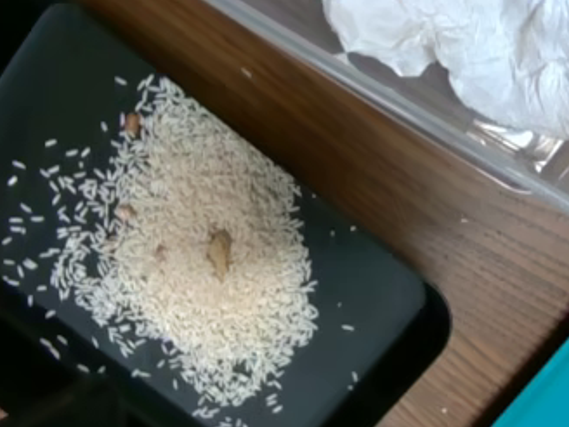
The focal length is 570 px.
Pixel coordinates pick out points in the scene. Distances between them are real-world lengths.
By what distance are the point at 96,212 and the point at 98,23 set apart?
3.84 inches

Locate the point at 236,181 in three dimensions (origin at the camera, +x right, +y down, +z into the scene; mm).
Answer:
(-23, -17, 306)

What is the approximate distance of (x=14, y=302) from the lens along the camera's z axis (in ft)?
1.13

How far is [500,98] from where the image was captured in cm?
25.9

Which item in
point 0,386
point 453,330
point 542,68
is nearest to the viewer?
point 542,68

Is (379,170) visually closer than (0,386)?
Yes

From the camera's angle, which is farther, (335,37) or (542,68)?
(335,37)

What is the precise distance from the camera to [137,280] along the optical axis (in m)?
0.33

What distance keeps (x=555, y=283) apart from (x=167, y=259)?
21.1 centimetres

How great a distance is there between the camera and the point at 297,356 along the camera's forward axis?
1.045 feet

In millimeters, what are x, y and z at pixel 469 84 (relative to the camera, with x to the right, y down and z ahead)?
(89, -63, 261)

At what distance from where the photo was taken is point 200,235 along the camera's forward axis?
1.034 feet

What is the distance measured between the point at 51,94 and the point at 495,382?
28.3 cm

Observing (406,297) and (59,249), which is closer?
(406,297)

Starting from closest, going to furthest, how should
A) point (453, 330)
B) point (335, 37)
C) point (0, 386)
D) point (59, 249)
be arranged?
point (335, 37), point (453, 330), point (59, 249), point (0, 386)

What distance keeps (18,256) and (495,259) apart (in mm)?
259

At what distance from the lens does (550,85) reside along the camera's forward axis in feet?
0.82

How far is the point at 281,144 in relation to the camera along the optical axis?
11.85 inches

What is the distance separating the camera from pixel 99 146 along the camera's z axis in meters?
0.32

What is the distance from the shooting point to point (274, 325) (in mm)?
317

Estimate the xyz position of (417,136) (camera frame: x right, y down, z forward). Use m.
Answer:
(0.069, -0.040, 0.286)

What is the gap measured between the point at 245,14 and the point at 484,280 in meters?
0.18

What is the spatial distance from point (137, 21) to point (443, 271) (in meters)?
0.20
